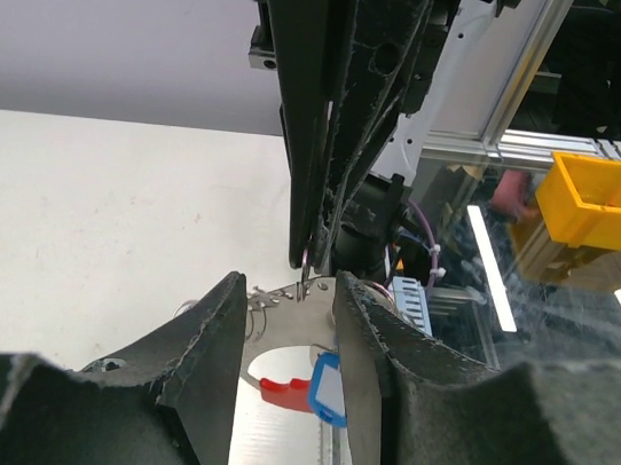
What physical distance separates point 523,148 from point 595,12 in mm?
1374

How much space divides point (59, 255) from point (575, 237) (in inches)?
26.81

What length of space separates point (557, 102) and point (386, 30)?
2174 mm

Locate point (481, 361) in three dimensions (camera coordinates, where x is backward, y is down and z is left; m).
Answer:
(-0.506, 0.143, -0.189)

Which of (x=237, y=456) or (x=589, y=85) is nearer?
(x=237, y=456)

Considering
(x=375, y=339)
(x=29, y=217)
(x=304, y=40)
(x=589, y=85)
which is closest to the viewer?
(x=375, y=339)

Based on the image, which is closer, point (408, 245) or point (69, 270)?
point (69, 270)

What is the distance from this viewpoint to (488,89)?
0.740m

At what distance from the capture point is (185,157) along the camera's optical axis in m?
0.676

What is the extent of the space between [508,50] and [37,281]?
0.726 metres

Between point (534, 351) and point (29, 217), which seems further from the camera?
point (29, 217)

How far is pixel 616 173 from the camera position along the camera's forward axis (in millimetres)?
673

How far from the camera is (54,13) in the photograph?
0.644m

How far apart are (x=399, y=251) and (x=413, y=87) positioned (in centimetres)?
42.6

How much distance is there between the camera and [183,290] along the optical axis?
0.519m

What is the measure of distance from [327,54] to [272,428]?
0.380 m

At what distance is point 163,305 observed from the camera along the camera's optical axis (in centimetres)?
50.1

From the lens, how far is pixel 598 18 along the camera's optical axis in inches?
68.10

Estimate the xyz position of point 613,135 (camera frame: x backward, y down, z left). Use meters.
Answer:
(-1.757, -0.374, -1.168)

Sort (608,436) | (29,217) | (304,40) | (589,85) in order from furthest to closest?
(589,85)
(29,217)
(304,40)
(608,436)

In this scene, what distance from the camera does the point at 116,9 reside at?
63.9 centimetres

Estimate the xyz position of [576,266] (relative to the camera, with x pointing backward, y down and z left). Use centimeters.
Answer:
(-62.2, 4.6, -36.2)

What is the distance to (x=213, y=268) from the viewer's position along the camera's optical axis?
544mm
